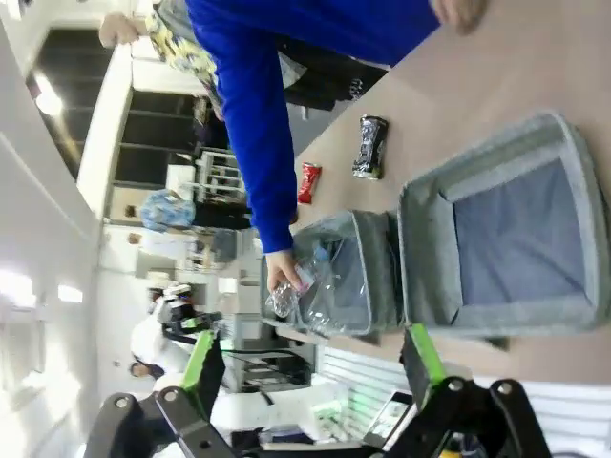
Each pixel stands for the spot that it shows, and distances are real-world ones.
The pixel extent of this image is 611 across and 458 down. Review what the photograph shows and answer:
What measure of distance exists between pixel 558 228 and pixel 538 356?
6.30 inches

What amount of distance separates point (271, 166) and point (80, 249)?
461.9cm

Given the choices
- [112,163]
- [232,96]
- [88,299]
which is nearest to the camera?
[232,96]

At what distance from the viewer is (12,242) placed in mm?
2121

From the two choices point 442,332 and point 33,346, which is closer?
point 442,332

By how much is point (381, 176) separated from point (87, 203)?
16.474 feet

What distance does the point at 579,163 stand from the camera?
0.248 meters

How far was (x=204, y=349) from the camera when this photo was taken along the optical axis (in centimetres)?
12.2

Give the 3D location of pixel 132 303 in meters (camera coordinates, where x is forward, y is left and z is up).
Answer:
(5.123, 2.864, -1.157)

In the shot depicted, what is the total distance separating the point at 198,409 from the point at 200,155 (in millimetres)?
5663

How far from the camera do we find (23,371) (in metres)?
2.048

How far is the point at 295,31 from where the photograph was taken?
0.586m

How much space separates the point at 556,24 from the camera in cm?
30.8

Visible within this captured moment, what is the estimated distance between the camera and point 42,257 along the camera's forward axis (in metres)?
2.768

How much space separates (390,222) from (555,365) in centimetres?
38.7

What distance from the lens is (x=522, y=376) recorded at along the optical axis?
0.356 metres

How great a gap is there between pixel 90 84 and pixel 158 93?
1.307m

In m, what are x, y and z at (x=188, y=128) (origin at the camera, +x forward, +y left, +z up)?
(5.534, 2.020, 1.833)

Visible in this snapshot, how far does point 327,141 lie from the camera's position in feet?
3.051

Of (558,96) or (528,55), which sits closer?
(558,96)

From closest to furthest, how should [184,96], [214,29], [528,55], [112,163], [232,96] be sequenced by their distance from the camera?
[528,55]
[214,29]
[232,96]
[112,163]
[184,96]

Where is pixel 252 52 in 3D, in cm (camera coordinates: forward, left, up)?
(58.8, 10.0, 34.8)
